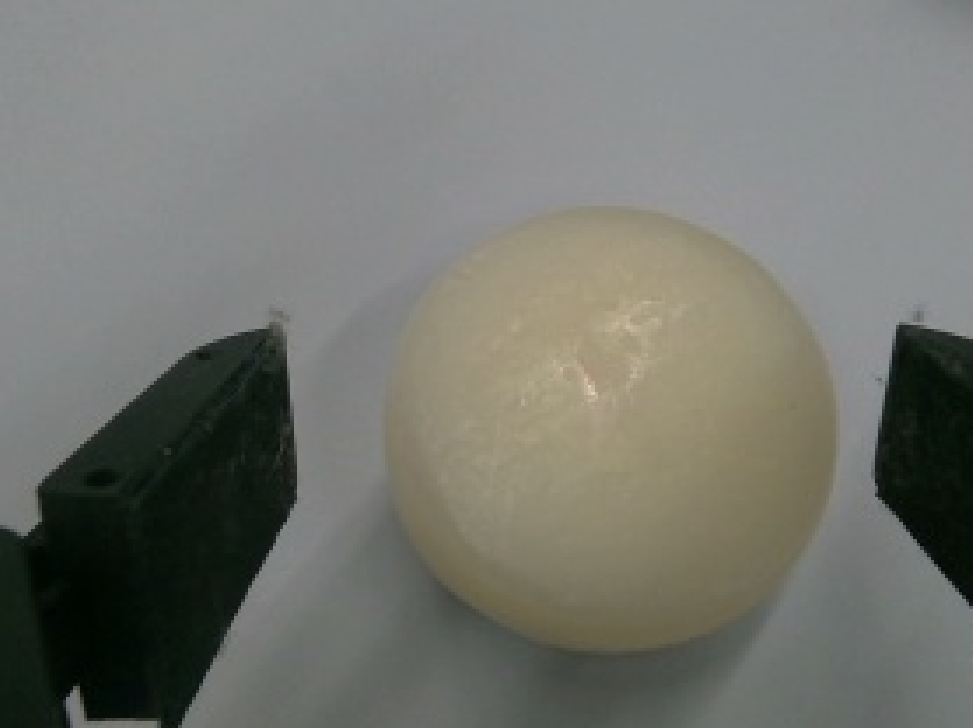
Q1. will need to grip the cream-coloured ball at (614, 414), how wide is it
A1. 6.2 centimeters

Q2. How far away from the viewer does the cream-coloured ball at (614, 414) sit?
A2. 10.3 centimeters

